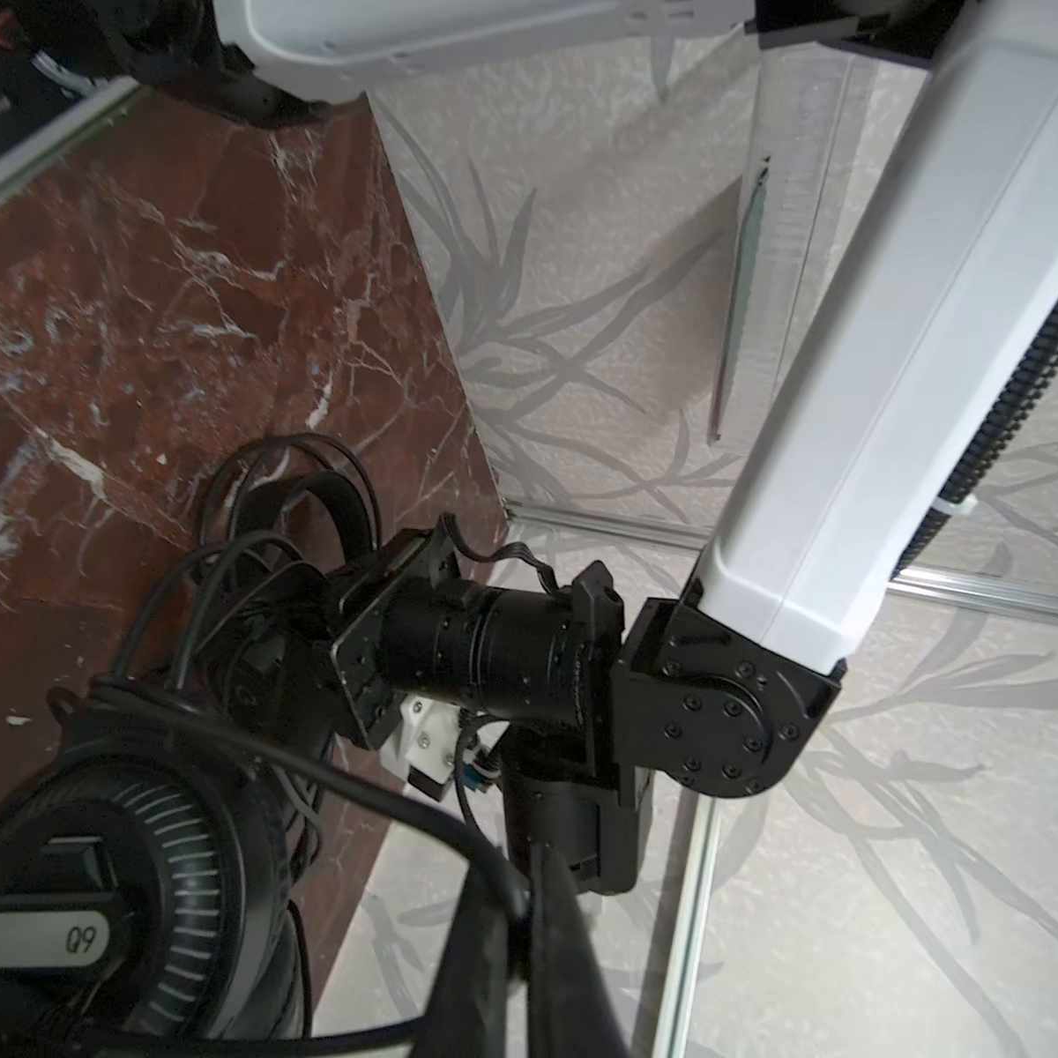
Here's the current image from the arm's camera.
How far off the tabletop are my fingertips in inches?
around 13.5in
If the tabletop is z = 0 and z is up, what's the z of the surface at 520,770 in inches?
around 11.5in
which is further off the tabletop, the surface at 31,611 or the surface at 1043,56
the surface at 1043,56
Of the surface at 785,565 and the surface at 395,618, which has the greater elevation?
the surface at 785,565
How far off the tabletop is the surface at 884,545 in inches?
around 16.2in
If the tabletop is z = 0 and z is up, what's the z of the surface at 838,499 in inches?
around 15.6in
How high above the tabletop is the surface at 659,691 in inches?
around 13.7in
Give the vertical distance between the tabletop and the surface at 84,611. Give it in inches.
around 0.0in
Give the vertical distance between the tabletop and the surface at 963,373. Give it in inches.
around 16.5in
